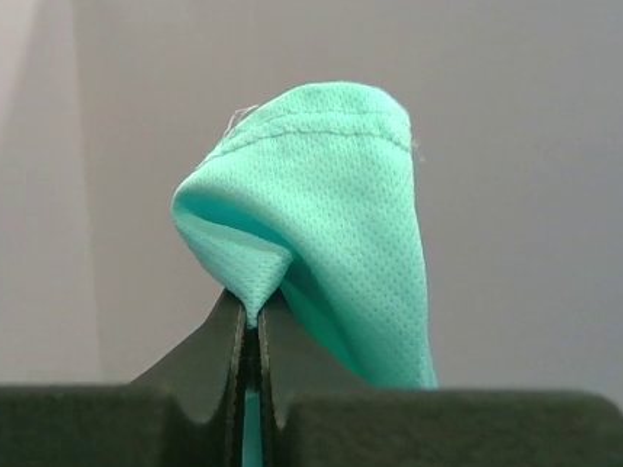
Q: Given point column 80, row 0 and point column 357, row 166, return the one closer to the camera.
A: Point column 357, row 166, it seems.
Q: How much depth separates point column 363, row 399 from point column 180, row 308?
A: The gap is 35.9 inches.
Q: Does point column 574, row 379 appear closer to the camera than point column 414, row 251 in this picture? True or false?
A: False
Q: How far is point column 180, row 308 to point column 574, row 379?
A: I get 23.4 inches.
